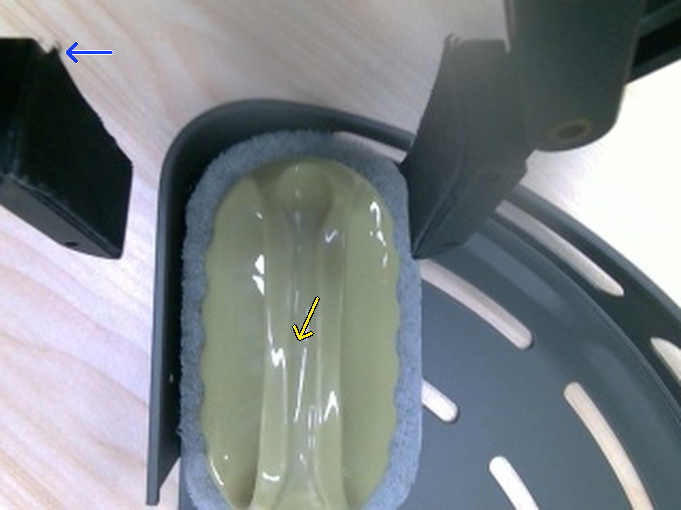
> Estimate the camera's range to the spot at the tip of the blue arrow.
0.174 m
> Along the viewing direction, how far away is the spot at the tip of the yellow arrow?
0.129 m
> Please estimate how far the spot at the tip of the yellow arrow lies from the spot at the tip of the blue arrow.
0.148 m
